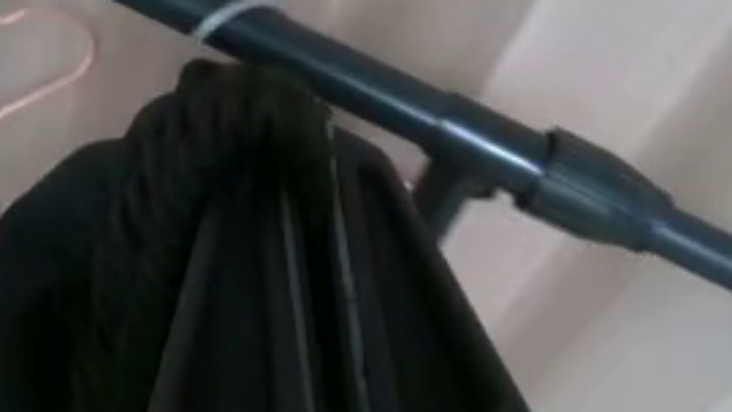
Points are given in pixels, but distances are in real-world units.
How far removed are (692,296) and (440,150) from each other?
334 mm

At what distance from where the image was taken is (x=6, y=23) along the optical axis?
574 mm

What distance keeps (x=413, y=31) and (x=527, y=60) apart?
0.075m

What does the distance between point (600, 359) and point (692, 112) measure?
0.190m

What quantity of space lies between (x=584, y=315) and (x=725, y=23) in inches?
8.67

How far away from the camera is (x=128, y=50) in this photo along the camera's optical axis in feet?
1.832

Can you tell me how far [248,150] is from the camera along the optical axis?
4.34 inches

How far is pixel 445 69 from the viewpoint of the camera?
20.30 inches

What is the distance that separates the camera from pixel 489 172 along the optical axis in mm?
314

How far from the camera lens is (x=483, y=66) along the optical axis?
49.7 cm

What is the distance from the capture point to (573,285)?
0.633 metres

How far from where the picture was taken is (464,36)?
502 millimetres

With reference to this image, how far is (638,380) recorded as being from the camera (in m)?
0.634

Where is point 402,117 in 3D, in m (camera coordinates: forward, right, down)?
(0.311, 0.012, -0.030)

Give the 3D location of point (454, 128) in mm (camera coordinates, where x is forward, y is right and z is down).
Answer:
(310, 29, -26)

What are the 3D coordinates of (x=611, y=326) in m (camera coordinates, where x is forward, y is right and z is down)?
(0.630, 0.164, 0.082)
